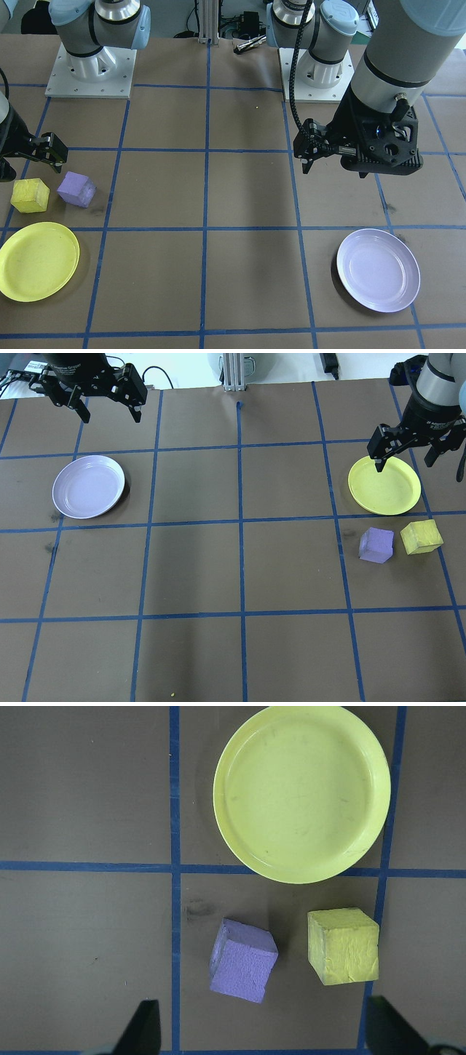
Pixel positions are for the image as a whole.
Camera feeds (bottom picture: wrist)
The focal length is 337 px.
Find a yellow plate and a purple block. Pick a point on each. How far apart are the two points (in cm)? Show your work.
Yellow plate: at (302, 792), depth ≈ 36.1 cm
Purple block: at (242, 960), depth ≈ 33.6 cm
Difference across the image ≈ 18.7 cm
Depth difference = 36.1 − 33.6 = 2.5 cm
Distance = √(difference across the image² + depth difference²) = √(18.7² + 2.5²) = 18.9 cm
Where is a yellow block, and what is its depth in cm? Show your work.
Pixel: (343, 946)
Edge pixels: (343, 908), (343, 983)
Span in pixels = 983 − 908 = 75 px
Physical span ≈ 8.3 cm
Distance = focal length × physical span / span in pixels = 337 × 8.3 / 75 = 37.3 cm
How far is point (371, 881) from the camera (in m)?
0.388
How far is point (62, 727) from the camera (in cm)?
33.9
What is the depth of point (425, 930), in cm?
40.5
